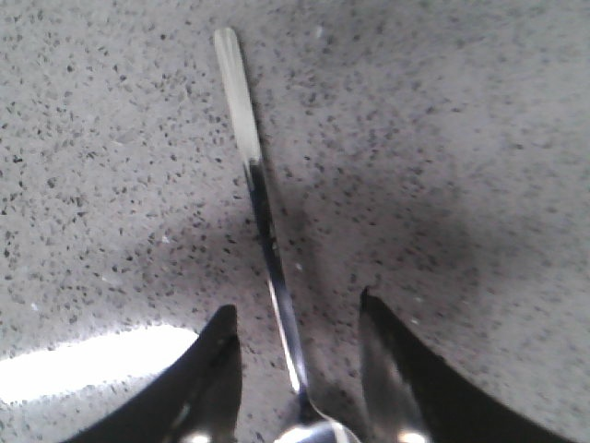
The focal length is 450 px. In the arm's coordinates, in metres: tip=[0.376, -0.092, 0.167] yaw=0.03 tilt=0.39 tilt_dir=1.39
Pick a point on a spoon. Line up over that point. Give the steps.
Spoon: pixel (312, 426)
Where the gripper would land: (290, 299)
Gap right in the picture ≈ 0.008 m
Gap up in the picture ≈ -0.048 m
Picture right, in the arm's axes = (cos(yaw), sin(yaw)) = (cos(0.03), sin(0.03)) = (1.000, 0.030)
Picture up, in the arm's axes = (-sin(yaw), cos(yaw)) = (-0.030, 1.000)
Move = gap right × picture right + gap up × picture up = 0.008 × (1.000, 0.030) + (-0.048) × (-0.030, 1.000) = (0.009, -0.048) m
Goal = tip + move = (0.376, -0.092) + (0.009, -0.048) = (0.385, -0.140) m
Length of the move = √(0.009² + (-0.048)²) = 0.049 m
Lined up before moving (within 0.02 m)? 0.049 ≥ 0.02, so no
